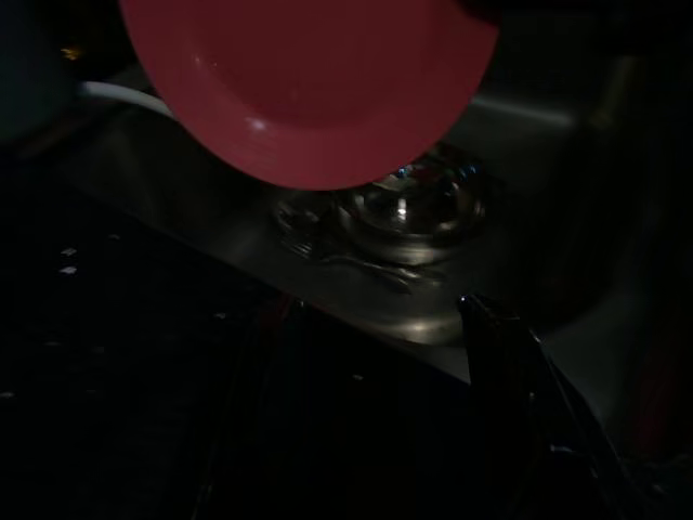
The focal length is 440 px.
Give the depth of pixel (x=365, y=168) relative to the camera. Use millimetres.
246
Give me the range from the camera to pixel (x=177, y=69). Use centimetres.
24.1
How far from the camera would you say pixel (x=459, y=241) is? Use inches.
17.6
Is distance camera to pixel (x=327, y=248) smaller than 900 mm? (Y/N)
Y.
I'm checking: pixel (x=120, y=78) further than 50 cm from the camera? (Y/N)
N.
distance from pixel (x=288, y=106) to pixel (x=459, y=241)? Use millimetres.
257
